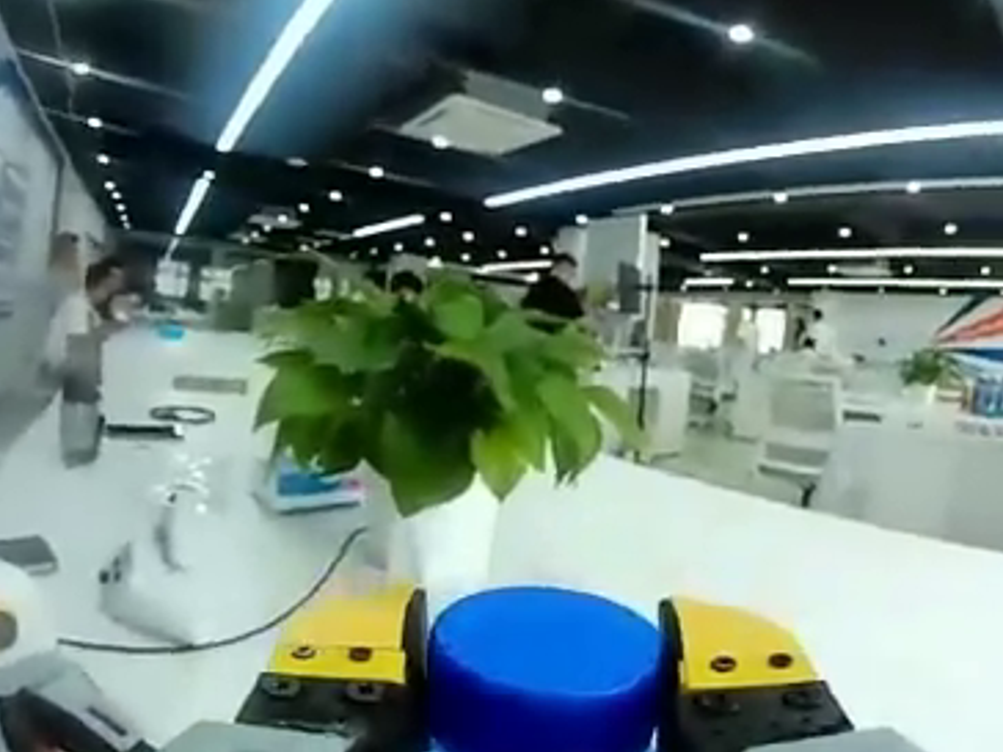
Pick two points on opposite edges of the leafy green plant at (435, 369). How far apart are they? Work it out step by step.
True span ~ 18.5 cm
Opposite edges: (422, 294), (459, 495)
Apparent span = sqrt((459 - 422)**2 + (495 - 294)**2) = 204 px
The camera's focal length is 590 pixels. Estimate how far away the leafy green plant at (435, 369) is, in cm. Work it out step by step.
Depth = focal length * true span / apparent span = 590 * 18.5 / 204 = 53.5 cm
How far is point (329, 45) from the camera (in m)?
3.282
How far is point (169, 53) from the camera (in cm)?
314.6
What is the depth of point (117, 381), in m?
1.329
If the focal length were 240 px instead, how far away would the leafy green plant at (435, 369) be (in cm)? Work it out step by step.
Depth = focal length * true span / apparent span = 240 * 18.5 / 204 = 21.8 cm
